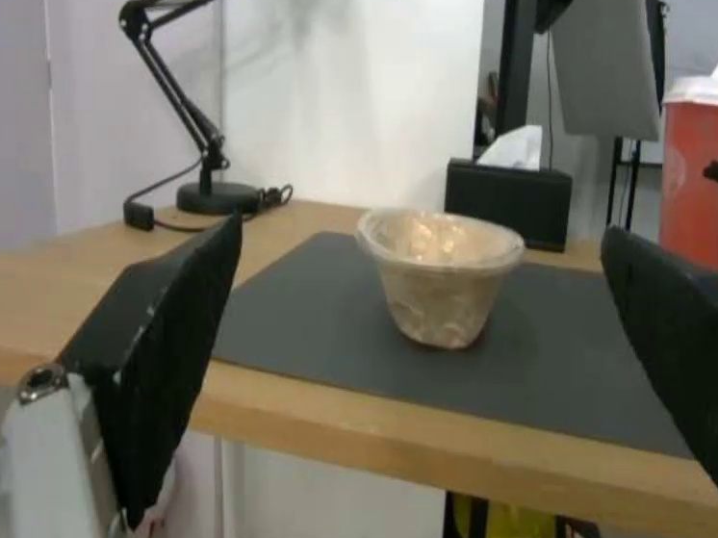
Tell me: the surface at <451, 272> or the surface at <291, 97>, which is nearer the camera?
the surface at <451, 272>
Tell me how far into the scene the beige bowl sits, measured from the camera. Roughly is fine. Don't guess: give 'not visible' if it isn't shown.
35 centimetres
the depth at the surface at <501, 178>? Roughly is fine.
72 centimetres
